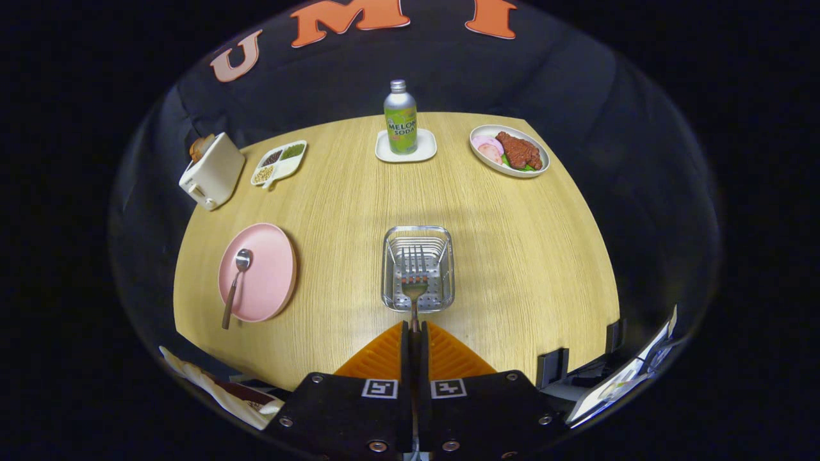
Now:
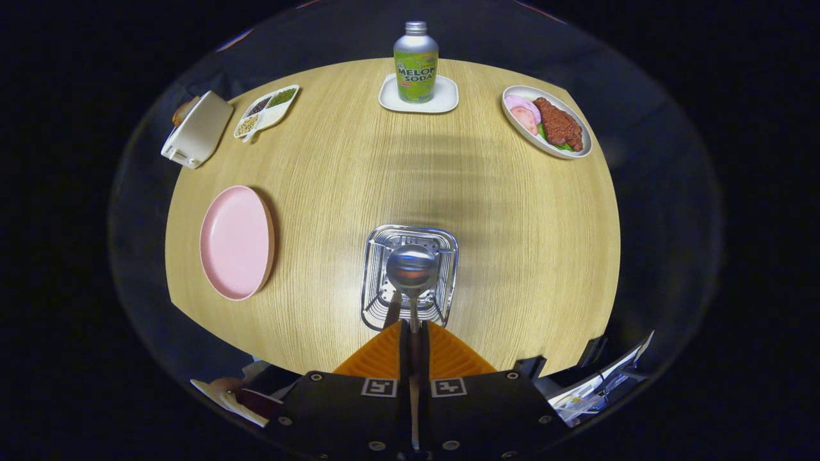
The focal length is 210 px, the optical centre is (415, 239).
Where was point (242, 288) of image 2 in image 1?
[260, 312]
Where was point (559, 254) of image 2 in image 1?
[544, 253]
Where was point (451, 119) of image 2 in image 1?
[433, 164]
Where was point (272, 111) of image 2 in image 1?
[285, 164]
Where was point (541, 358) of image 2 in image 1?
[563, 350]
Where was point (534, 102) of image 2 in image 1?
[496, 137]
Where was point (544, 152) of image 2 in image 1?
[510, 176]
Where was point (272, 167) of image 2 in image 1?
[291, 210]
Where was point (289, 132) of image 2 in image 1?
[304, 182]
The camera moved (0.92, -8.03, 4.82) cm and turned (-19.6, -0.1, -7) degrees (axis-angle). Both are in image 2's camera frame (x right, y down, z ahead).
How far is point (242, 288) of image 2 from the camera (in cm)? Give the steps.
Match in image 1: (260, 312)
Lens distortion: too large to triangulate
Depth by eye ≈ 25.6 cm
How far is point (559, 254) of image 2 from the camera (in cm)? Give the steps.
Match in image 1: (544, 253)
Lens distortion: too large to triangulate
Depth by eye ≈ 27.0 cm
